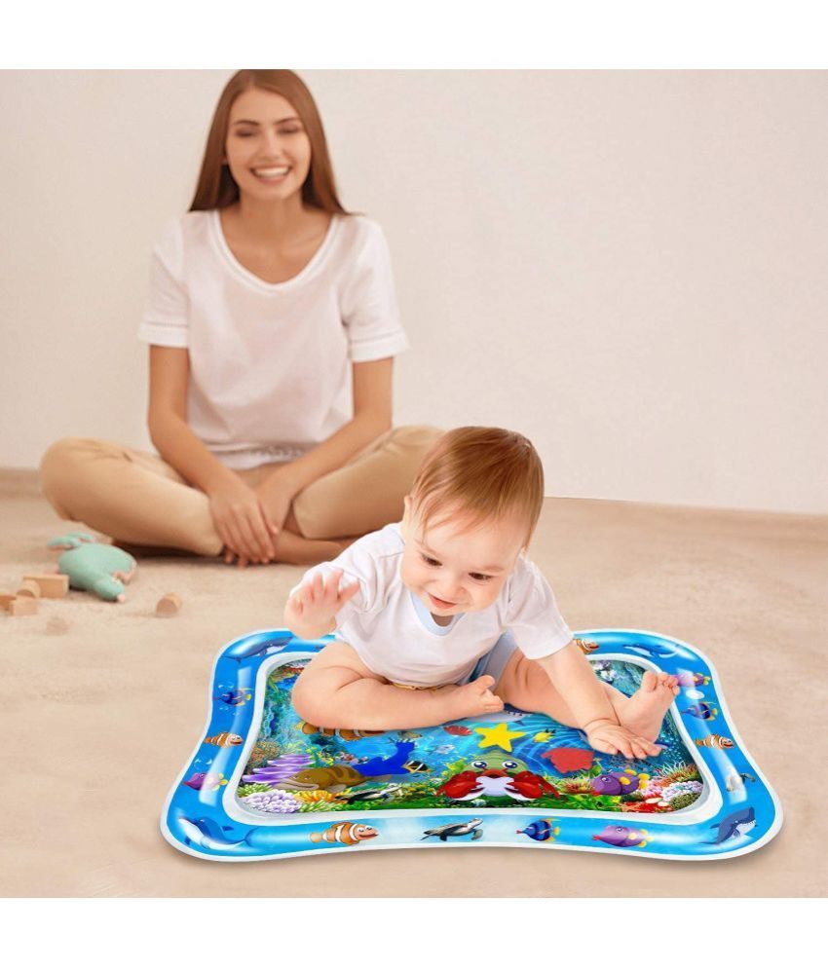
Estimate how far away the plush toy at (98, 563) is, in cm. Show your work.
Endpoints: (49, 543), (131, 579)
Physical span ≈ 13.7 cm
Span in pixels = sqrt((131 - 49)^2 + (579 - 543)^2) = 90 px
Focal length ≈ 1270 px
Distance from the camera = focal length * physical span / span in pixels = 1270 * 13.7 / 90 = 193.3 cm
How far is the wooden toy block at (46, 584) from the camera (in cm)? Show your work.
Endpoints: (23, 584), (69, 584)
Physical span ≈ 6.9 cm
Span in pixels = 69 - 23 = 46 px
Distance from the camera = focal length * physical span / span in pixels = 1270 * 6.9 / 46 = 190.5 cm
